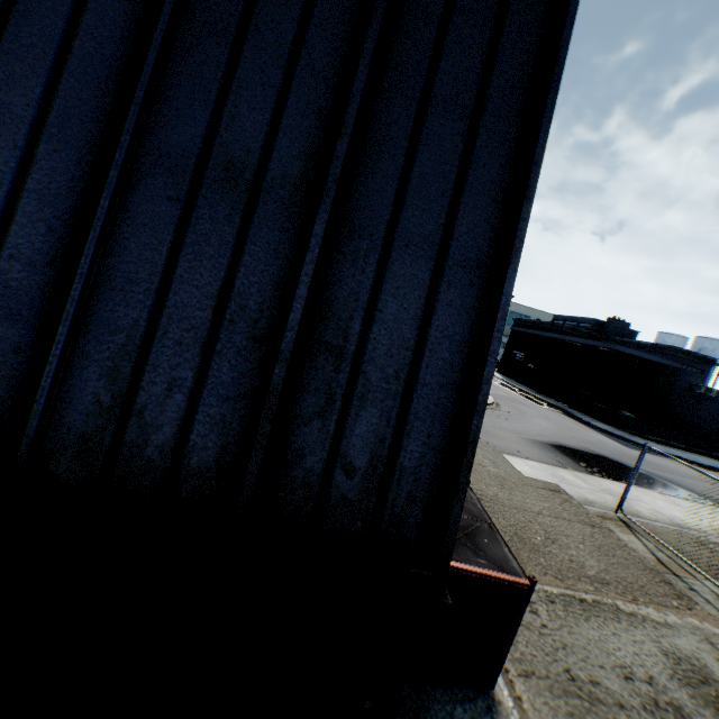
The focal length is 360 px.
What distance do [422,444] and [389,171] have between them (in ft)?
6.68

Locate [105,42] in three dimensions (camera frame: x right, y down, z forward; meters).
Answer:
(-1.73, -2.16, 2.45)

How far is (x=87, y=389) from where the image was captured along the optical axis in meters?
2.35

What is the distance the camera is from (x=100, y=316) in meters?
2.38

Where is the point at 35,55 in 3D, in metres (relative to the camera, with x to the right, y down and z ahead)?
(-2.15, -2.02, 2.39)

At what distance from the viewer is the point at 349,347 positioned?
2.58 meters

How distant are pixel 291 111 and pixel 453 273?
166 centimetres

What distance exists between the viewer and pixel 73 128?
2400 mm

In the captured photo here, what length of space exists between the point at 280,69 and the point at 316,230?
126 centimetres

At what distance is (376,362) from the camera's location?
103 inches

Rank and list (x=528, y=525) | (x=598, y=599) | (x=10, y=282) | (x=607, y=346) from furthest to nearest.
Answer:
(x=607, y=346) > (x=528, y=525) > (x=598, y=599) > (x=10, y=282)

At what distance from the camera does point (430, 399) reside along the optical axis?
104 inches

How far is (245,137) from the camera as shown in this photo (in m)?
2.55

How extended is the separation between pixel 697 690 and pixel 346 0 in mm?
7859

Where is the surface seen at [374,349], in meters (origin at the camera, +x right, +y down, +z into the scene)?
(0.11, -0.07, 2.61)

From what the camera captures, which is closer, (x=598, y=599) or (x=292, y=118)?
(x=292, y=118)

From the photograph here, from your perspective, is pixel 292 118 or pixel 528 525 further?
pixel 528 525

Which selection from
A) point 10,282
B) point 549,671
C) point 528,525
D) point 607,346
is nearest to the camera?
point 10,282

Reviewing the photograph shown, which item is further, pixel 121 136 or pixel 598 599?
pixel 598 599

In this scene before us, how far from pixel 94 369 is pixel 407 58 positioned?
3.17 m

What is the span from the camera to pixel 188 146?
8.18 feet

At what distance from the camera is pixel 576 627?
4.66 meters

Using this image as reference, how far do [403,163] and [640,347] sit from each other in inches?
1442
